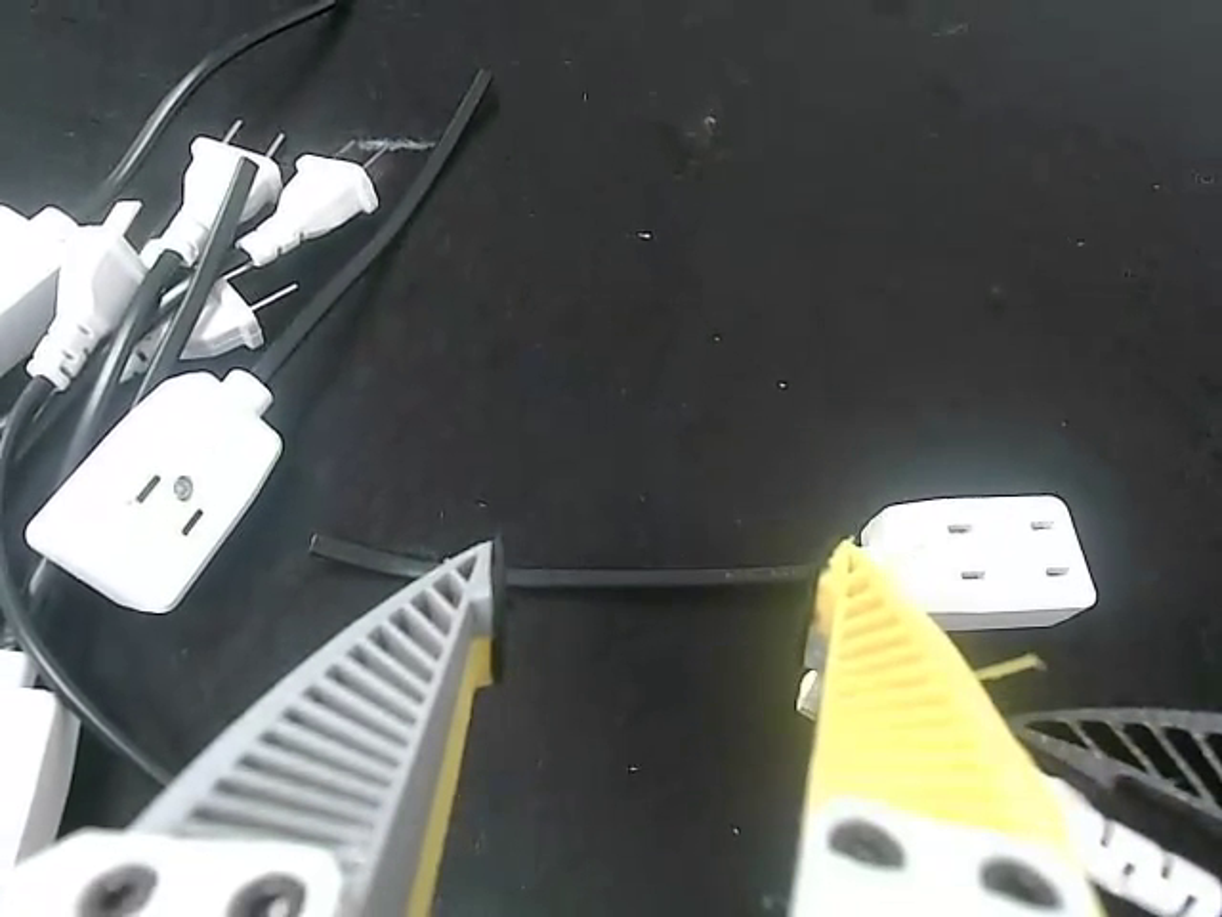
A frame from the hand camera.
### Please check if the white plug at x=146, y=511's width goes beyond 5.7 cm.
No

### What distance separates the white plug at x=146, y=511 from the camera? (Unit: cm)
18.5 cm

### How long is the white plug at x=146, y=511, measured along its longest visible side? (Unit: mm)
57 mm

